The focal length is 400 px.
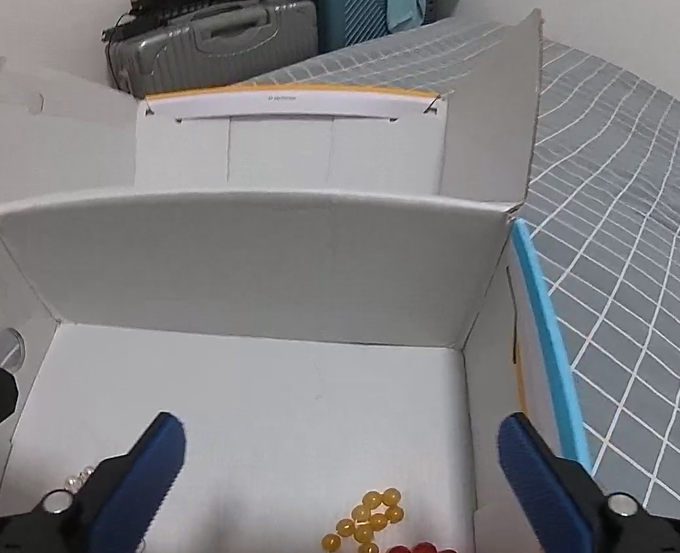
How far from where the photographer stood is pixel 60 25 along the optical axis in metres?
0.595

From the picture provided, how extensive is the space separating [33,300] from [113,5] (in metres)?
0.809

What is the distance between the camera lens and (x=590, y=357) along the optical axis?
26.3 centimetres

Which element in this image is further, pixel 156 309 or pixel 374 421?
pixel 156 309

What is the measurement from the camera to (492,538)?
0.158 m

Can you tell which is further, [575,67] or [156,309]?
[575,67]

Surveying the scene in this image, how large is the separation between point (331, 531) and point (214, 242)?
17.1cm

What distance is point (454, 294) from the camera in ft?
0.749

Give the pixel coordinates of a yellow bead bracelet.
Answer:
(365,528)

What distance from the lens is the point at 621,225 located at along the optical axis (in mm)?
402

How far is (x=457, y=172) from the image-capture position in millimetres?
336

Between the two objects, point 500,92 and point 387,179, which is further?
point 387,179

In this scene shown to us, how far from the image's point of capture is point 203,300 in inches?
9.78

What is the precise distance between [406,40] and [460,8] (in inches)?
15.75

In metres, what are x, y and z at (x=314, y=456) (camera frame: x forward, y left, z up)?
(0.217, 0.015, -0.104)

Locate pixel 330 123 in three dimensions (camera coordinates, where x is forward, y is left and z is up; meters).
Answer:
(0.398, 0.010, 0.159)

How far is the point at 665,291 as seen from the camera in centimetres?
32.2

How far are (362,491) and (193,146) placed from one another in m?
0.375
